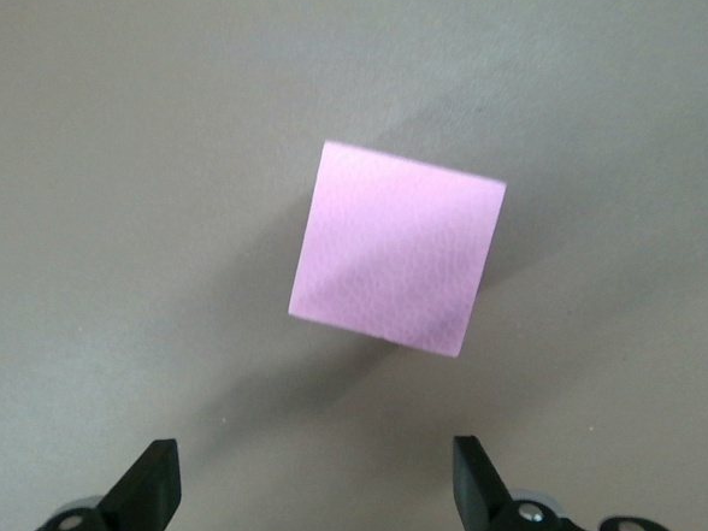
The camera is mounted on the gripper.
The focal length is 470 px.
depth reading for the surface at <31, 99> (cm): 21.9
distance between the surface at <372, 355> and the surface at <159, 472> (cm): 11.5
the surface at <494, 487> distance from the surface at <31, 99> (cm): 25.4
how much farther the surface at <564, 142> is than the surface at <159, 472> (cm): 7.2
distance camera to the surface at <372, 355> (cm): 22.5
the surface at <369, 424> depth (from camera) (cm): 23.0
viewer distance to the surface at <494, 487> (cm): 11.6
